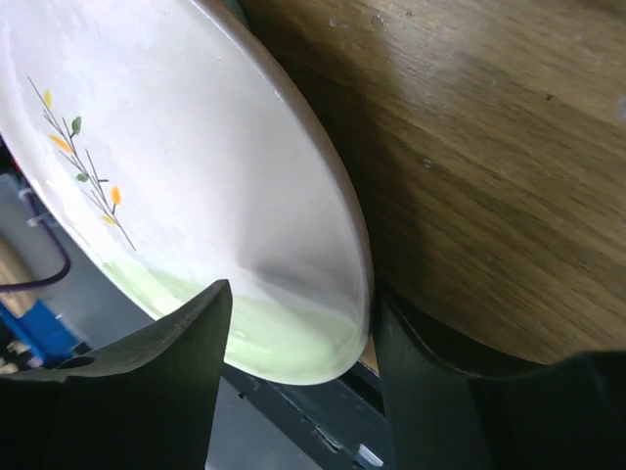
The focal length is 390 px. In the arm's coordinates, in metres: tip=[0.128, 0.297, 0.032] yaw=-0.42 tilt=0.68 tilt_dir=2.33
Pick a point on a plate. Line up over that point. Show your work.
Plate: pixel (157, 129)
Spot straight below the gripper: (302, 285)
Error right in the picture ≈ -0.065 m
Error up in the picture ≈ 0.051 m
Picture right, in the arm's axes = (cos(yaw), sin(yaw)) = (cos(-0.42), sin(-0.42)) = (0.913, -0.408)
Picture up, in the arm's axes = (-sin(yaw), cos(yaw)) = (0.408, 0.913)
Move = error right · picture right + error up · picture up = -0.065 · (0.913, -0.408) + 0.051 · (0.408, 0.913) = (-0.039, 0.073) m
Target = tip + move = (0.128, 0.297) + (-0.039, 0.073) = (0.089, 0.370) m
Length of the move = √((-0.039)² + 0.073²) = 0.083 m
Lined up to begin with (within 0.02 m)? 0.083 ≥ 0.02, so no
